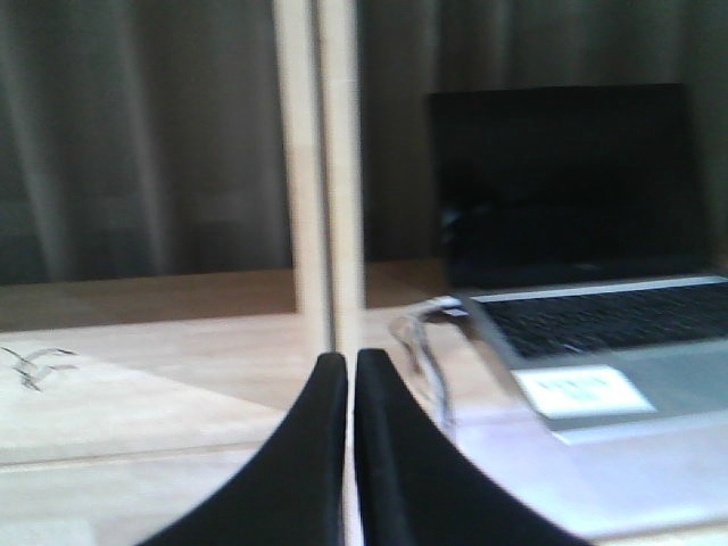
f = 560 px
**Question:** Which is nearer to us in this shot, pixel (x=146, y=249) or pixel (x=694, y=468)? Tell me briefly.
**Answer:** Between pixel (x=146, y=249) and pixel (x=694, y=468), the lens is nearest to pixel (x=694, y=468).

**Question:** Which is closer to where the photo was taken from, pixel (x=479, y=33) or pixel (x=654, y=330)? Tell me briefly.
**Answer:** Of pixel (x=654, y=330) and pixel (x=479, y=33), the one nearer the lens is pixel (x=654, y=330).

**Question:** What's the depth of pixel (x=688, y=61) in this frame? Answer in m. Tell me briefly.
**Answer:** The depth of pixel (x=688, y=61) is 0.75 m.

**Question:** I need to know if pixel (x=71, y=350) is closer than 0.4 m to the camera. (yes/no)
**Answer:** no

**Question:** i need the depth for pixel (x=232, y=425)
Answer in m. Tell me briefly.
**Answer:** Measured from the camera, pixel (x=232, y=425) is 0.41 m away.

**Question:** What is the direct line distance between pixel (x=146, y=249) and pixel (x=694, y=468)? Answer in m. Tell me briefly.
**Answer:** distance from pixel (x=146, y=249) to pixel (x=694, y=468) is roughly 0.64 m

**Question:** What distance is there between pixel (x=232, y=425) and pixel (x=654, y=330)? Answer in m. Tell me briefly.
**Answer:** The estimated distance from pixel (x=654, y=330) to pixel (x=232, y=425) is 0.37 m.

